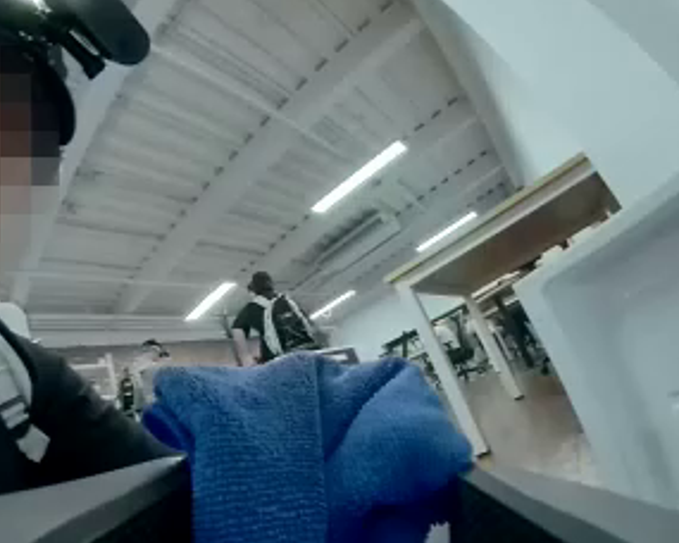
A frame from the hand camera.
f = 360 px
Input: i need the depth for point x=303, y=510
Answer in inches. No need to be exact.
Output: 3
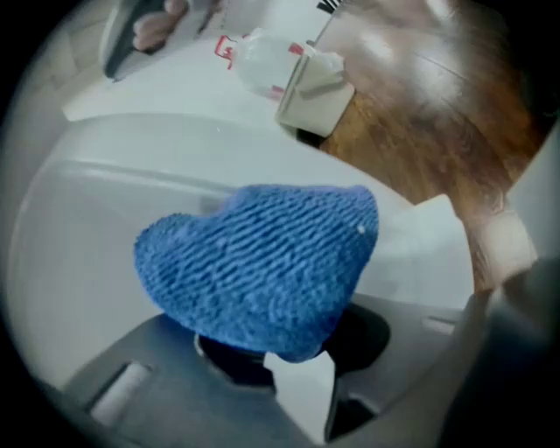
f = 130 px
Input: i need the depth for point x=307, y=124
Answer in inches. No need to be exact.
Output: 15
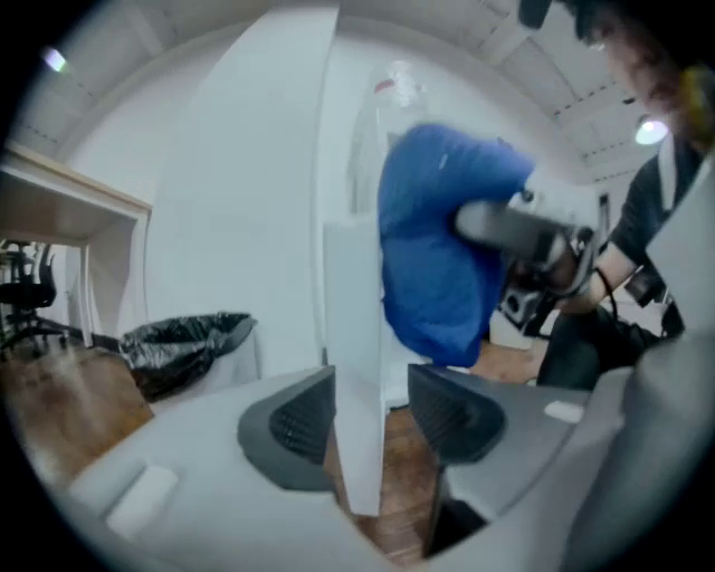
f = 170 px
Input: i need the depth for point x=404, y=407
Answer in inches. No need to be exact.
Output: 15
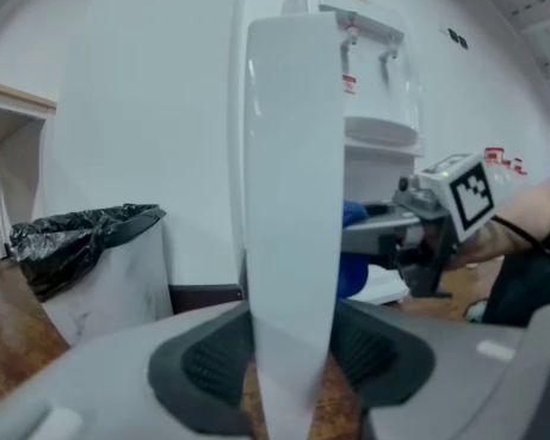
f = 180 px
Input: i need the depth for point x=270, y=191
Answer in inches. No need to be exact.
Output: 3
